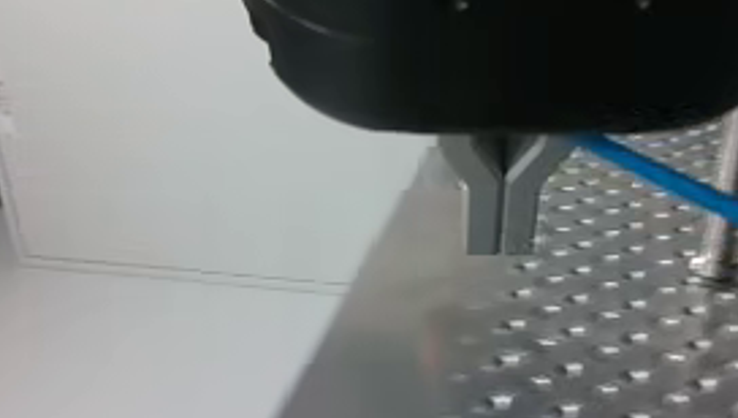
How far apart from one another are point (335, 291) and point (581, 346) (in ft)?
4.194

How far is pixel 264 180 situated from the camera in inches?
57.34

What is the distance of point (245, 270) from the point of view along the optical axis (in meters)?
1.557

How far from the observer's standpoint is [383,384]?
0.829 ft

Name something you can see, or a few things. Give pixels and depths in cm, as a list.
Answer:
- upright post (720,245): 29.1 cm
- white panel (191,88): 141.0 cm

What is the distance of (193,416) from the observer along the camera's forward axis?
126.0 centimetres

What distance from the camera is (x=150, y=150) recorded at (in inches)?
58.70

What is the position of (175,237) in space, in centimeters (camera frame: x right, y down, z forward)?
(-35.7, 5.2, 156.4)

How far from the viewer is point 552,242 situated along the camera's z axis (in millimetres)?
326

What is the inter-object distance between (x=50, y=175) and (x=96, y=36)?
12.05 inches

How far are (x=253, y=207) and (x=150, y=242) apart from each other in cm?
23.3

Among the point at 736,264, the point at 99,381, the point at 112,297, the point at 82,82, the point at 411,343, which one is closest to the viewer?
the point at 411,343

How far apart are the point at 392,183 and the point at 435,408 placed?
3.802ft

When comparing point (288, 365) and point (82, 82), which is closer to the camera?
point (288, 365)

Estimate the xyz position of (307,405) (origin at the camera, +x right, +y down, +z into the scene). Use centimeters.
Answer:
(-1.8, 5.8, 24.6)

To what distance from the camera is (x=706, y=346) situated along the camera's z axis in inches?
10.32

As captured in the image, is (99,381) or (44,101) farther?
(44,101)

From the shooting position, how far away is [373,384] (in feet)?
0.830
